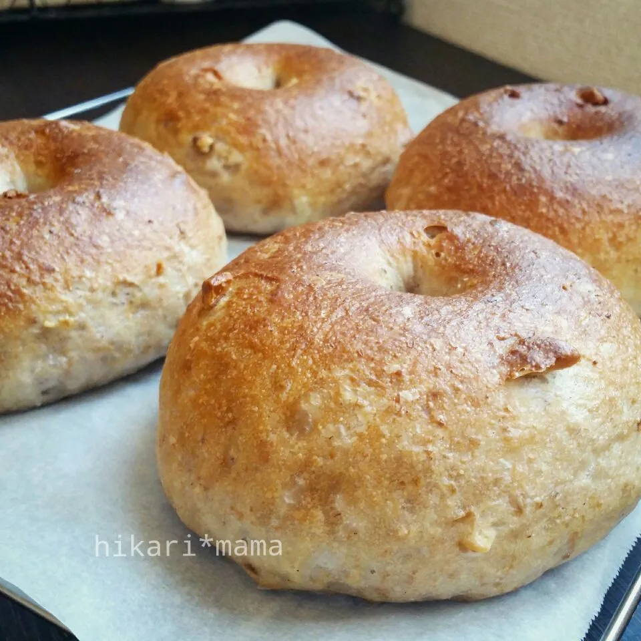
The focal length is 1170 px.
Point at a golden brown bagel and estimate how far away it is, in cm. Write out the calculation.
Position in the image: (272, 130)
Edge pixels: (126, 106), (400, 150)
Apparent span = √((400 − 126)² + (150 − 106)²) = 278 px
Physical span ≈ 9.8 cm
Distance = focal length × physical span ÷ apparent span = 1170 × 9.8 ÷ 278 = 41.2 cm
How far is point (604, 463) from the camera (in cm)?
29.1
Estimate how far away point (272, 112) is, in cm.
40.6
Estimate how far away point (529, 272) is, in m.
0.308
